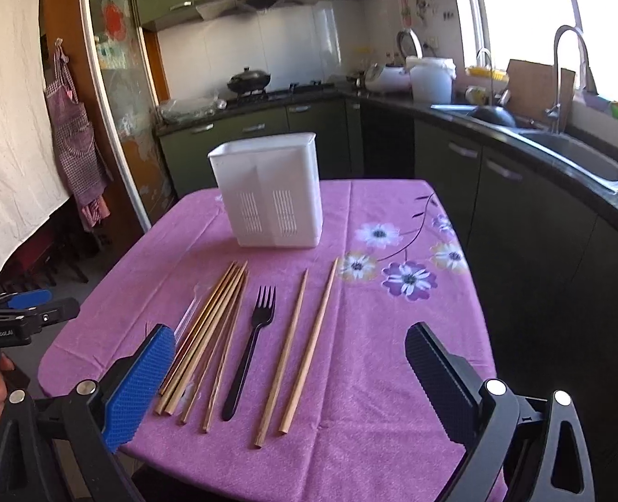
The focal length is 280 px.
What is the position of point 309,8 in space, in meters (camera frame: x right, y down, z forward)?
(0.058, -1.975, 1.691)

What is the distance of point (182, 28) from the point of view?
156.8 centimetres

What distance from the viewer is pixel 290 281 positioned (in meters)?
0.369

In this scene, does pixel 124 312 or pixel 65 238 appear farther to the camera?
pixel 65 238

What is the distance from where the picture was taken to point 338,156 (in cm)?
193.2

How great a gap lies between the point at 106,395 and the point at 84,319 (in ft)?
1.339

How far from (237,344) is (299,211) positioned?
0.192m

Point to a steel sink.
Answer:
(574, 149)

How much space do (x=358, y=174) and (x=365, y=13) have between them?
1.477 metres

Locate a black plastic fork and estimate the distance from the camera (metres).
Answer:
(254, 342), 0.291 metres

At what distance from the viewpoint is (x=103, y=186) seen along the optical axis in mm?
1184

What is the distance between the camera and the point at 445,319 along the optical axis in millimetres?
284

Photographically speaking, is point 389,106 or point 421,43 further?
point 421,43

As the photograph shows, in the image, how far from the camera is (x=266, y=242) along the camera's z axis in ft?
1.414

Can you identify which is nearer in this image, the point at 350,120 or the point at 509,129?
the point at 509,129

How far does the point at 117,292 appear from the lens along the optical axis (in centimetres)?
38.3

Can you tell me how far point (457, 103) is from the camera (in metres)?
1.122

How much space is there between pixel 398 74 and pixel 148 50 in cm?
174.9

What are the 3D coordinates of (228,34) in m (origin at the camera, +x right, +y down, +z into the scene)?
(-0.596, -1.719, 1.691)
